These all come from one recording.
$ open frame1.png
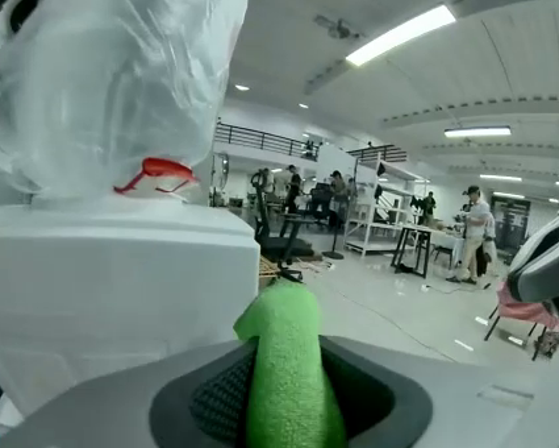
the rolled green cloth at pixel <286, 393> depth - 0.07 m
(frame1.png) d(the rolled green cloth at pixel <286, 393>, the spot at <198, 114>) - 0.25 m
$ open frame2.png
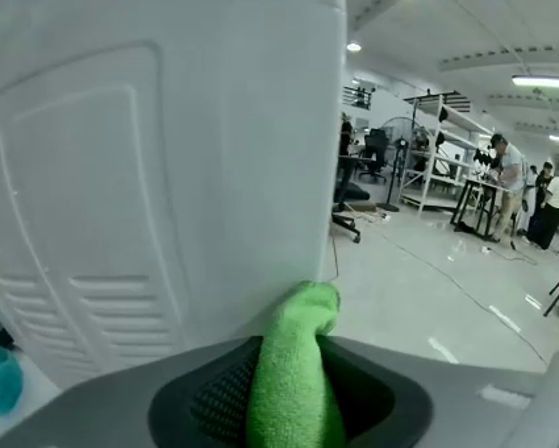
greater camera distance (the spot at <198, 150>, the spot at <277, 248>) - the spot at <277, 248>
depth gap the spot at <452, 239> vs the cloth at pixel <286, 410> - 1.89 m
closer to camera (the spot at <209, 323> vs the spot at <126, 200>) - the spot at <126, 200>
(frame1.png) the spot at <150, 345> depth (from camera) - 0.12 m
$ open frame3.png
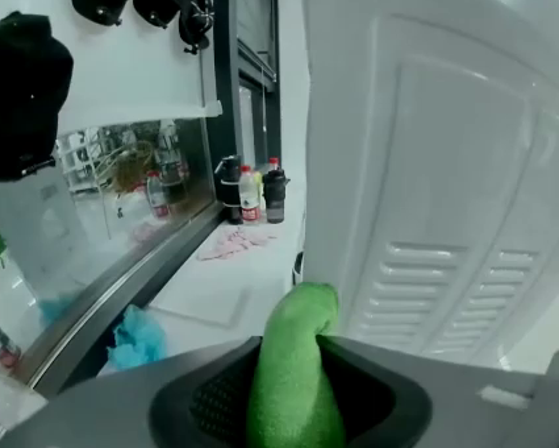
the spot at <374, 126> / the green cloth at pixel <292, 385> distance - 0.11 m
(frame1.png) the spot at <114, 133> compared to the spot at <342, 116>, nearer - the spot at <114, 133>
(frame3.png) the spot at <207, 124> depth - 0.74 m
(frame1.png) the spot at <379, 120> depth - 3.88 m
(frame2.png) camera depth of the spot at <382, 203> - 3.01 m
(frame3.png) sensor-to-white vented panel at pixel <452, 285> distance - 0.10 m
